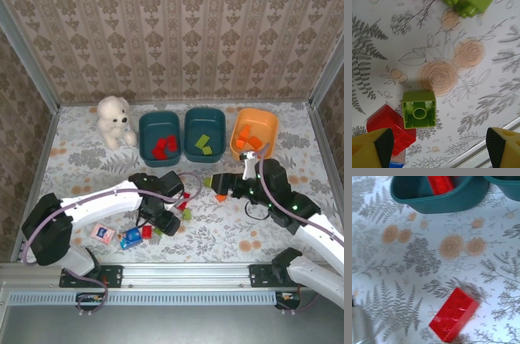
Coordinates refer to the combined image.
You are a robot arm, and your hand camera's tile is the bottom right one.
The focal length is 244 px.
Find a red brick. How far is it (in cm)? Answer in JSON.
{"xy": [453, 314], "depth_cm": 30.5}
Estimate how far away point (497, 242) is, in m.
0.332
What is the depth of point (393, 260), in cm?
43.8
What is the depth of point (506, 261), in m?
0.314
